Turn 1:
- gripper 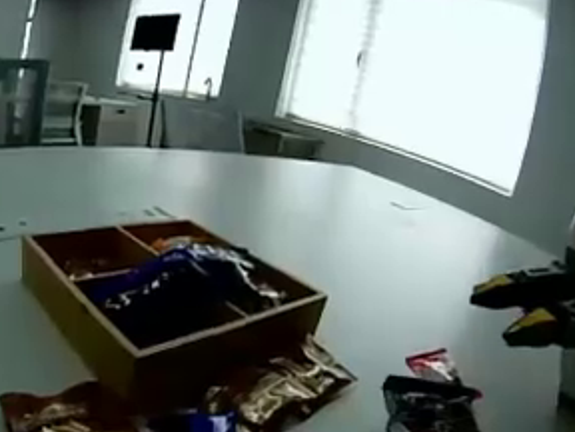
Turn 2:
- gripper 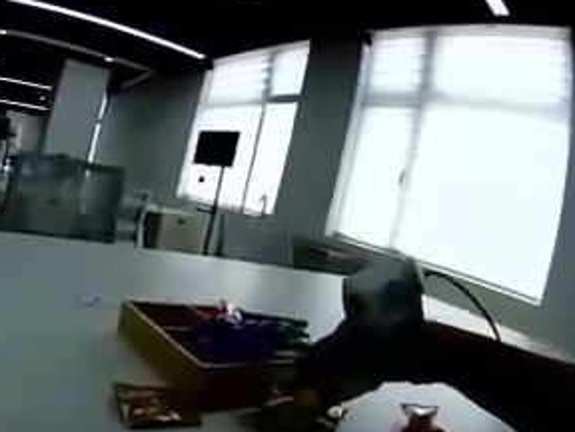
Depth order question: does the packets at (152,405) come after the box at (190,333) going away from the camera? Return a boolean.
false
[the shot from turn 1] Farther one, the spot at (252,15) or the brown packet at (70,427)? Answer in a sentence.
The more distant is the spot at (252,15).
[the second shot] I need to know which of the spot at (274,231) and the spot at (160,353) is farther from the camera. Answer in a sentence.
I think the spot at (274,231).
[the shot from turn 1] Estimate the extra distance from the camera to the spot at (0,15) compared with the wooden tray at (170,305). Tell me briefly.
By about 3595 millimeters.
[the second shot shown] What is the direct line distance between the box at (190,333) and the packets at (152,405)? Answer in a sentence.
It comes to 124 millimeters.
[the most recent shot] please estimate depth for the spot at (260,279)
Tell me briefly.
1266 millimeters from the camera.
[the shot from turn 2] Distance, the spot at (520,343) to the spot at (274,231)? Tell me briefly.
Around 1284 millimeters.
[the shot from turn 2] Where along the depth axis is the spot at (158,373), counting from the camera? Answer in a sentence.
It's about 421 millimeters away.
